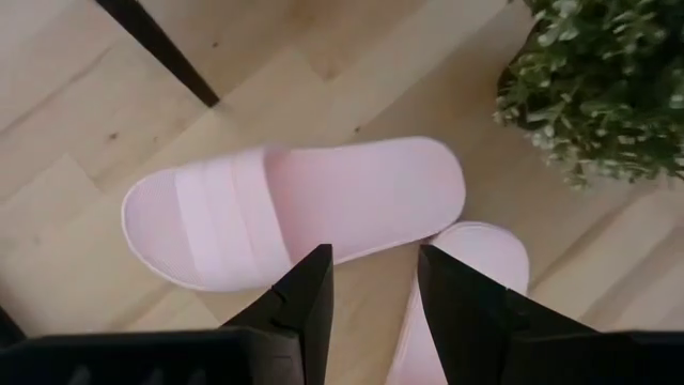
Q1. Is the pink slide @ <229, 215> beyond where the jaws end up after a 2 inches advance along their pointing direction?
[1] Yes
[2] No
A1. 1

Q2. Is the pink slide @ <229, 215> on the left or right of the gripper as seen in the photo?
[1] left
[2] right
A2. 1

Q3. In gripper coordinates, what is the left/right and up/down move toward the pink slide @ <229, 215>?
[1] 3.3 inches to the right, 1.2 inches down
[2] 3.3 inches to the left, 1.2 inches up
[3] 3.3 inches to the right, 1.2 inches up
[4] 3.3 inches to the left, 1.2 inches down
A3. 4

